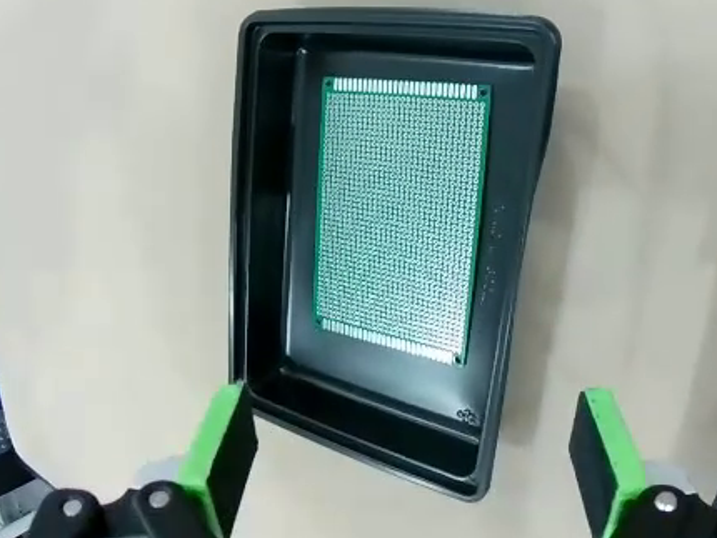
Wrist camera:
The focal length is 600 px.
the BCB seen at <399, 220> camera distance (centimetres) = 25.9
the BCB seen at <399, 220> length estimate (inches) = 4.8
